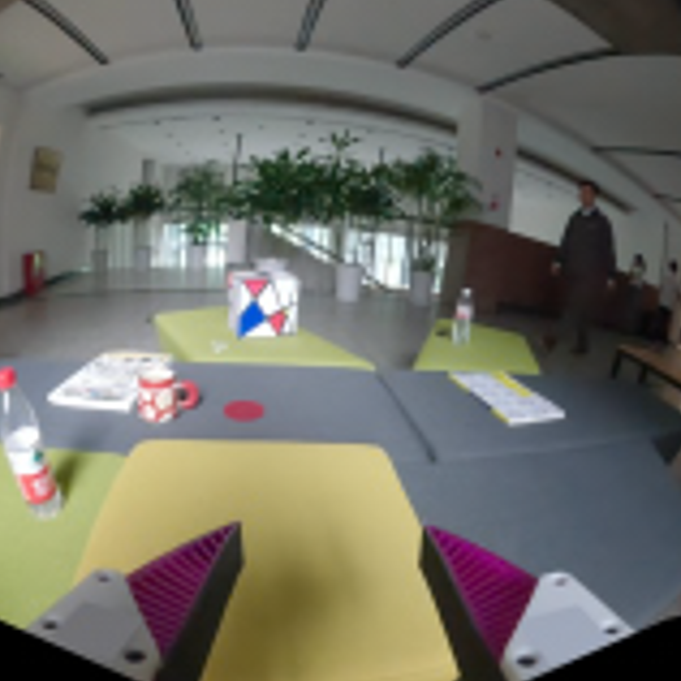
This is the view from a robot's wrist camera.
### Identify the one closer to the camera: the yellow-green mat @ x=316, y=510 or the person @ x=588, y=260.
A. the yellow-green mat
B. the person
A

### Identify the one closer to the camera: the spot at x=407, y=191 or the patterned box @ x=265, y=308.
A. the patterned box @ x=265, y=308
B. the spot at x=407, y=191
A

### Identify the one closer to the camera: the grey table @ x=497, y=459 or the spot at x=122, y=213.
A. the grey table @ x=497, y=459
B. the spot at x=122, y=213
A

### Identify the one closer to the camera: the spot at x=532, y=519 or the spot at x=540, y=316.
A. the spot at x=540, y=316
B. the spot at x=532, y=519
B

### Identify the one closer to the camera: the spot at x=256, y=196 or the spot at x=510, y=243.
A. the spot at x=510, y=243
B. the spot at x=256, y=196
B

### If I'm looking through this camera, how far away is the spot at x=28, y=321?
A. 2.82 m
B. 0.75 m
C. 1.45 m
A

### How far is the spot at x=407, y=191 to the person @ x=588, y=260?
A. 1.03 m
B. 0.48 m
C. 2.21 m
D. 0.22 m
C

